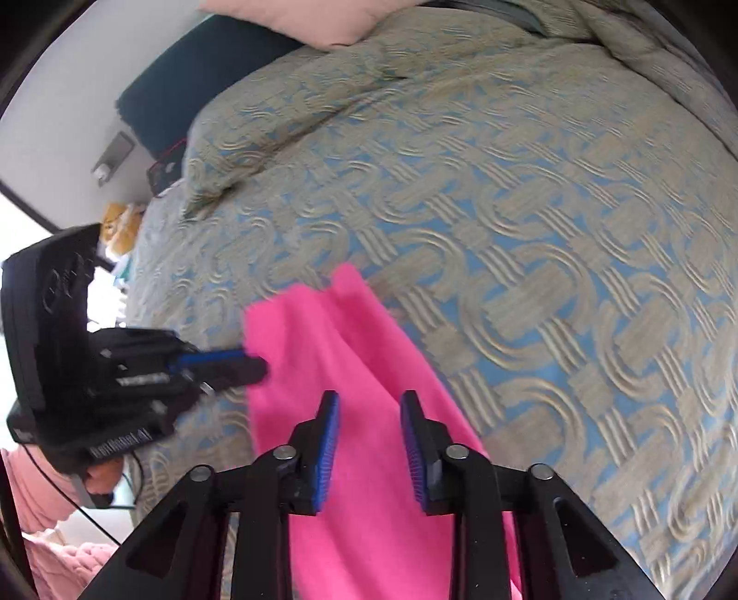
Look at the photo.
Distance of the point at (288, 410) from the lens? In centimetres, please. About 15.1 cm from the camera.
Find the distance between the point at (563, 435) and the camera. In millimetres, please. Looks like 112 mm.
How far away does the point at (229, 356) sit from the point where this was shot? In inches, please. Maybe 5.7 in.
